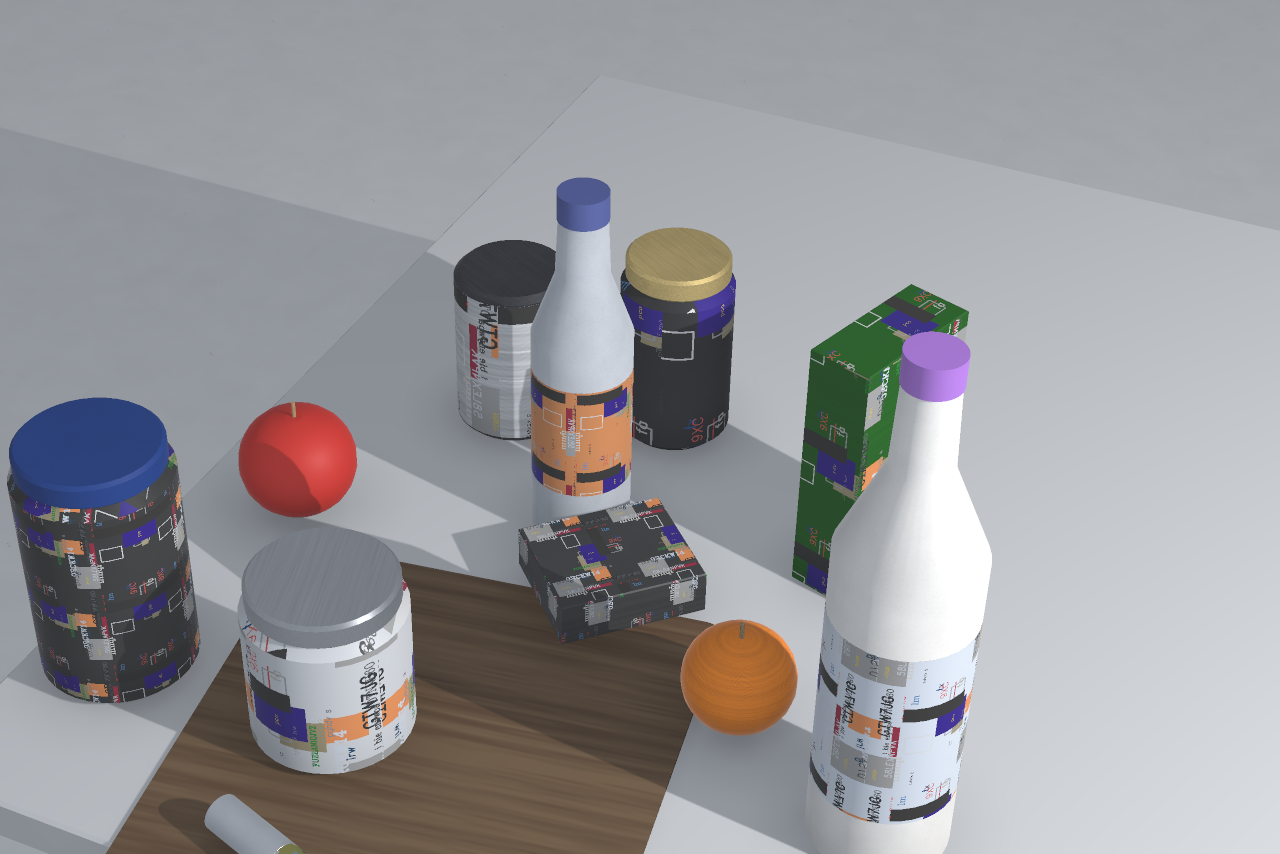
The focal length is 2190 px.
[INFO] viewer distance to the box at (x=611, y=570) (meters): 1.26
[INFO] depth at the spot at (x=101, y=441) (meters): 1.14
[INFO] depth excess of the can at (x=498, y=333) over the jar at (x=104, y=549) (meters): 0.22
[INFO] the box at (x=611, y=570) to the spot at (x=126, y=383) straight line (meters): 1.43
